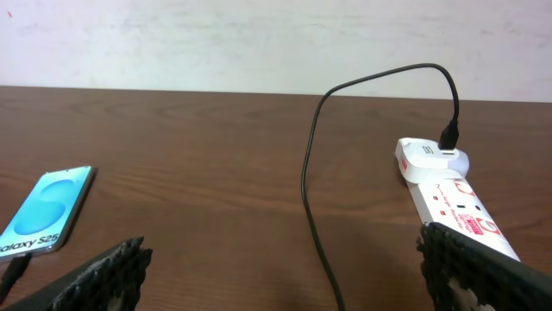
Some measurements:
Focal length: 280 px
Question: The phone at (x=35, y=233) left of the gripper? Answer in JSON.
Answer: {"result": true}

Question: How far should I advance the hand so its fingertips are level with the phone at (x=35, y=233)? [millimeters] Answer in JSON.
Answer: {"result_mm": 164}

